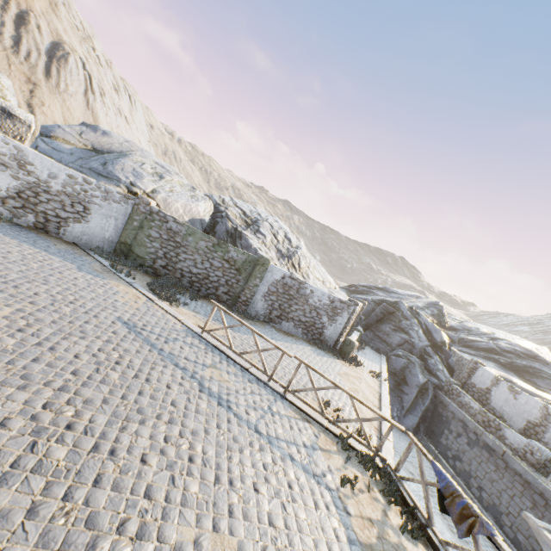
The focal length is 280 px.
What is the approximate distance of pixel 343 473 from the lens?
251 inches

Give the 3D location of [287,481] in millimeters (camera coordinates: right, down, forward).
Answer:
(243, 4014, 5363)

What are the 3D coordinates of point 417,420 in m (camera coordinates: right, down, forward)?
(9.62, 9.79, 18.59)

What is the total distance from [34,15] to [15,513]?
48272 mm

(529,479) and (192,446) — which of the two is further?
(529,479)

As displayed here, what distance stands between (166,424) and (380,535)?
15.0 ft

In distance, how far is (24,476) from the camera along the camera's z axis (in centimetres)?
344

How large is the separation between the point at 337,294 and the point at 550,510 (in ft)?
53.7

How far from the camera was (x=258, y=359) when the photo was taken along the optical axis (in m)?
10.1

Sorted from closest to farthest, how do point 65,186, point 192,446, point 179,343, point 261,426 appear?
point 192,446 → point 261,426 → point 179,343 → point 65,186

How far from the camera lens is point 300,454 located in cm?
630

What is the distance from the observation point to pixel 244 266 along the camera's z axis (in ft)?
46.6

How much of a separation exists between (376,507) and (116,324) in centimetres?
775

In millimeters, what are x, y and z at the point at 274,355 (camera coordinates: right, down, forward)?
(-52, 3232, 11180)

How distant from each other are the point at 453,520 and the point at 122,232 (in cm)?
1470

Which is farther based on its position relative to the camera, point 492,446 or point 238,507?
point 492,446

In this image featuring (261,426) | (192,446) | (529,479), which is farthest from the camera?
(529,479)

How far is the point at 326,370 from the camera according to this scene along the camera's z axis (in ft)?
40.9

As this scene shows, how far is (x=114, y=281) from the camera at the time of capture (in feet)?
34.5

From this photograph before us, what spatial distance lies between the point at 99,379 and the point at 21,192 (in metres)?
10.3

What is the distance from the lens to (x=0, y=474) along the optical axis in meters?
3.34

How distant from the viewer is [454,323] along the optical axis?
31828mm

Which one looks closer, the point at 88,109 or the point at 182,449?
the point at 182,449
